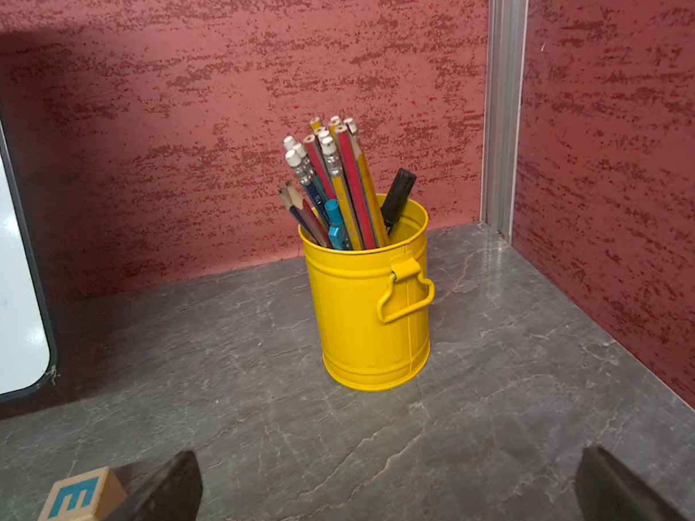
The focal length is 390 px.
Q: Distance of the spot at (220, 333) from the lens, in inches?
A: The camera is 15.0in from the spot at (220, 333).
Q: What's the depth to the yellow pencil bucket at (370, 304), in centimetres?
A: The yellow pencil bucket at (370, 304) sits about 25.8cm away.
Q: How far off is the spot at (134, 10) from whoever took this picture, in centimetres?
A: 38.3cm or so.
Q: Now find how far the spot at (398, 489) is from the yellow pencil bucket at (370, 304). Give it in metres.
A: It comes to 0.104m.
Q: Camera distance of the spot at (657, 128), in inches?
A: Approximately 10.9in.
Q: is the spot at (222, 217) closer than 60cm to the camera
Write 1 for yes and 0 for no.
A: 1
